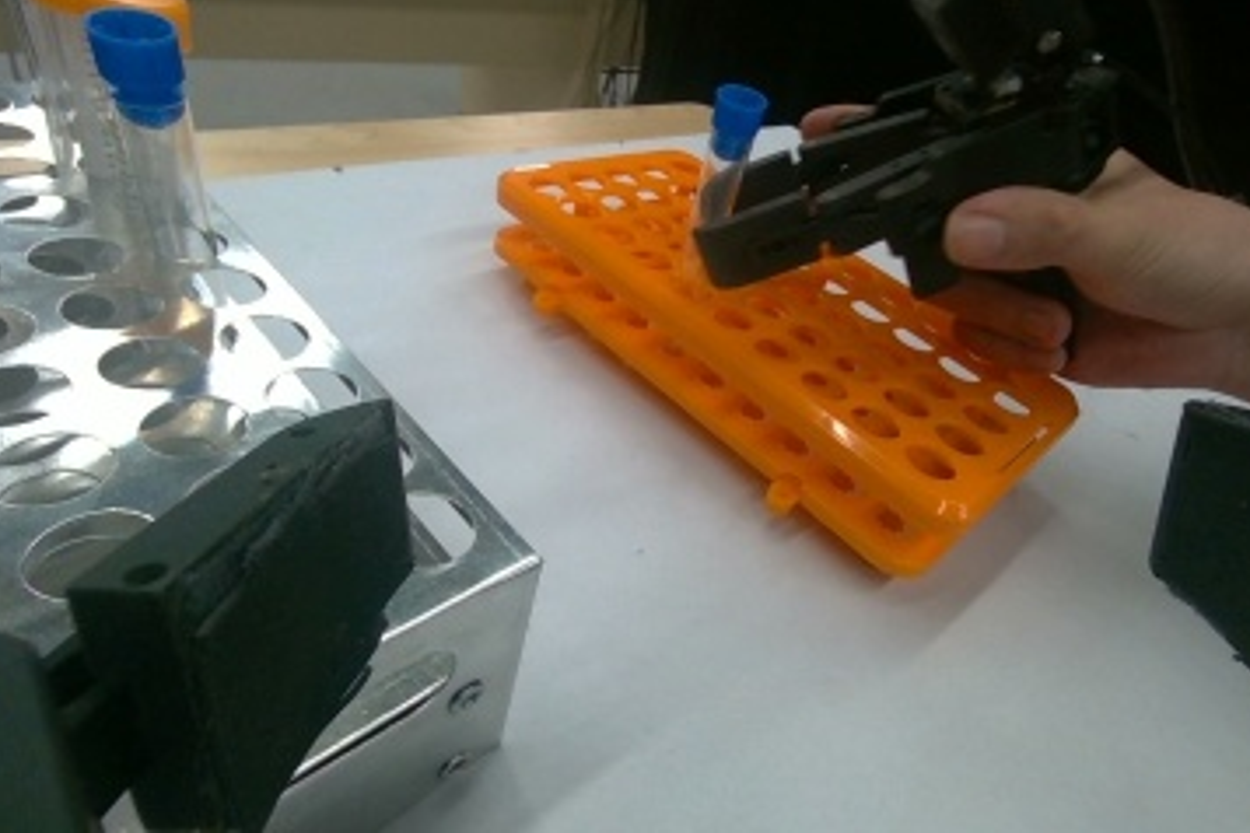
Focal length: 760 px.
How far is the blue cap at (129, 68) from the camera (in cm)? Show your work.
Actual size ~ 1.6 cm
Edge pixels: (102, 75), (180, 56)
Size in pixels = sqrt((180 - 102)**2 + (75 - 56)**2) = 80 px
Depth = focal length * actual size / size in pixels = 760 * 1.6 / 80 = 15.2 cm
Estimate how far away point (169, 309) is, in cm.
17.7
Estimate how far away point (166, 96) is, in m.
0.162
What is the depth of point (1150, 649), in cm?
27.9
